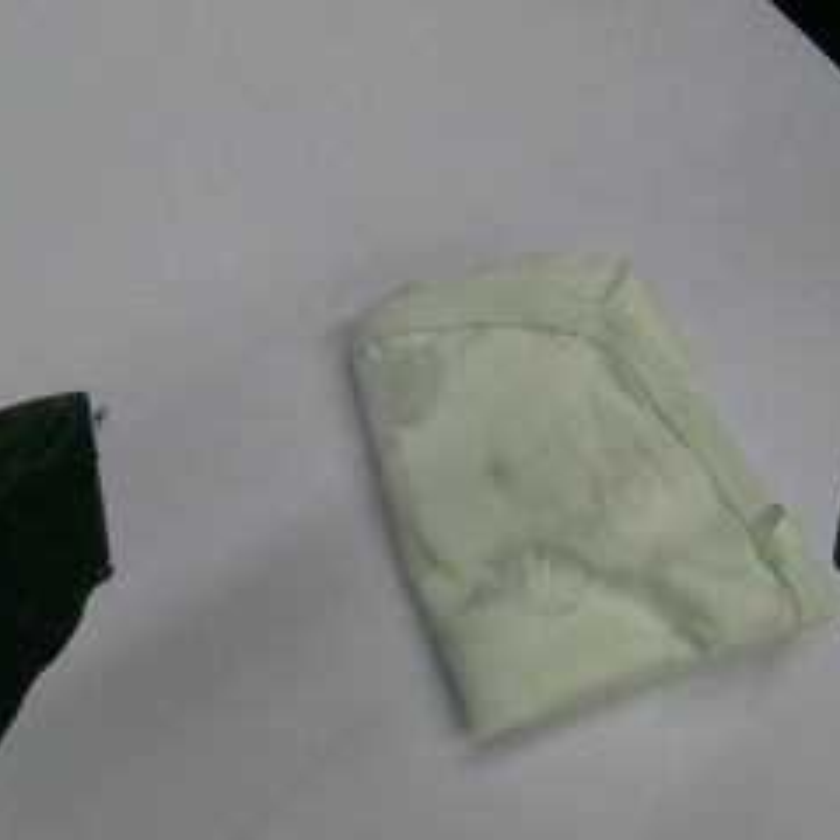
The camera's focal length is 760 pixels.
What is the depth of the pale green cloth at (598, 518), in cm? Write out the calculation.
Real span: about 12.7 cm
Endpoints: (507, 263), (657, 681)
Span in the image = sqrt((657 - 507)^2 + (681 - 263)^2) = 444 px
Depth = focal length * real span / span in the image = 760 * 12.7 / 444 = 21.7 cm
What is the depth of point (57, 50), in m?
0.25
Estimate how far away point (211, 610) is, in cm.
18.8
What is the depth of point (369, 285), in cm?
24.4
